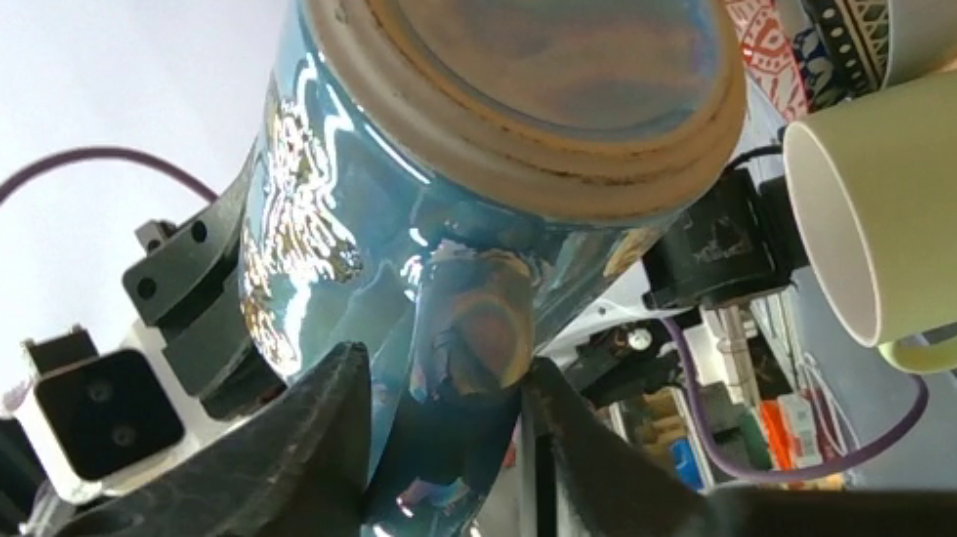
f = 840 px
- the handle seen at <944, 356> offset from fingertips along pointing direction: 92mm
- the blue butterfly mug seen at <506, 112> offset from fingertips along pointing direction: 17mm
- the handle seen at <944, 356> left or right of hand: right
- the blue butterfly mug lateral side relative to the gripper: right
